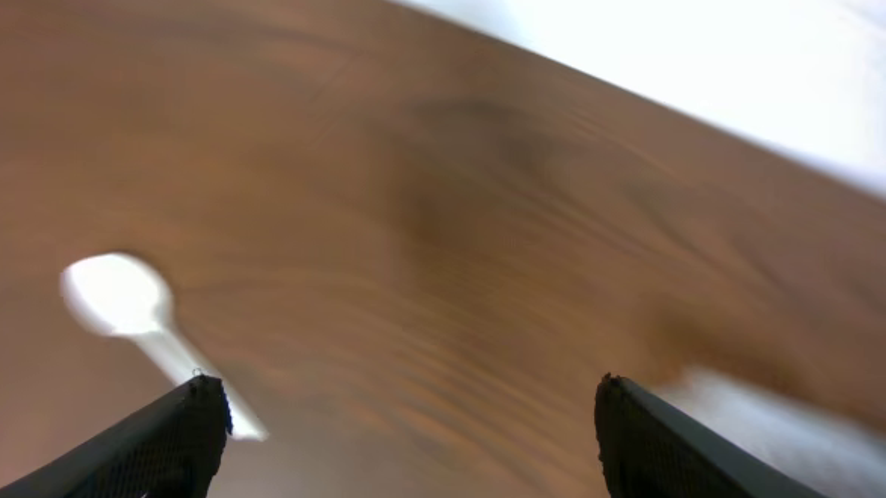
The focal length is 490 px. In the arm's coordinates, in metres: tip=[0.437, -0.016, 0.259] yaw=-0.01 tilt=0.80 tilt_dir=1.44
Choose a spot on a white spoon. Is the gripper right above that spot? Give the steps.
White spoon: at (118, 297)
Going straight down, the gripper lands at: (356, 401)
Gap right in the picture ≈ -0.172 m
Gap up in the picture ≈ 0.067 m
Picture right, in the arm's axes = (cos(yaw), sin(yaw)) = (cos(-0.01), sin(-0.01)) = (1.000, -0.010)
Picture up, in the arm's axes = (-sin(yaw), cos(yaw)) = (0.010, 1.000)
Move = gap right · picture right + gap up · picture up = -0.172 · (1.000, -0.010) + 0.067 · (0.010, 1.000) = (-0.171, 0.069) m
Goal = tip + move = (0.437, -0.016) + (-0.171, 0.069) = (0.266, 0.053) m
Distance to move = √((-0.171)² + 0.069²) = 0.184 m
Lined up (within 0.02 m)? 0.184 ≥ 0.02, so no
